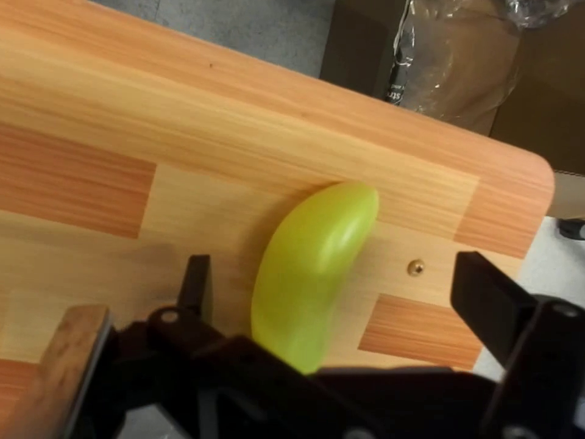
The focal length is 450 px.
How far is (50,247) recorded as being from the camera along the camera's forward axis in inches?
6.33

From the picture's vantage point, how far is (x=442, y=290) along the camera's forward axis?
0.694 ft

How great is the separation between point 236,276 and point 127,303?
45mm

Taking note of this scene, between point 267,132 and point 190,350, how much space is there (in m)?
0.097

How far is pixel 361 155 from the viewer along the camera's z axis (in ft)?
0.600

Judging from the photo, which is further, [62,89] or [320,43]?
[320,43]

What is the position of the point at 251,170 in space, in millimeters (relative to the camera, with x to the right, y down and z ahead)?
(-16, -19, 173)

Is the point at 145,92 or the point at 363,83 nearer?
the point at 145,92

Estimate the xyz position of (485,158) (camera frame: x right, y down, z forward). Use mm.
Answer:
(82, -26, 198)

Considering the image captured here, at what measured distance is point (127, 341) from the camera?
109 mm

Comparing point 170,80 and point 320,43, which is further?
point 320,43

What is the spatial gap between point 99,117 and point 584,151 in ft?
2.440

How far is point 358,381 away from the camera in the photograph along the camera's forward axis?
9.4cm

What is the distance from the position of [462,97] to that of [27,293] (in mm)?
828

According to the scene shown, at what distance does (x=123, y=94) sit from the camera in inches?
6.00

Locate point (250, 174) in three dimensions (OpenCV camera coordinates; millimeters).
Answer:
(-16, -18, 173)

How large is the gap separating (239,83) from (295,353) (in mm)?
107

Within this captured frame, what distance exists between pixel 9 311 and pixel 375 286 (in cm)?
15.0

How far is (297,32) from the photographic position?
0.777m

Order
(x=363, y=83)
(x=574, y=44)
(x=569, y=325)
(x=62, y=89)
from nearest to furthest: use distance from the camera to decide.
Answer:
(x=569, y=325) < (x=62, y=89) < (x=363, y=83) < (x=574, y=44)

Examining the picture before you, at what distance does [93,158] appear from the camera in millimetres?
156

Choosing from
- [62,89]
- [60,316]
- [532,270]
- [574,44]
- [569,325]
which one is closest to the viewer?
[569,325]

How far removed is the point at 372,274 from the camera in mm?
200
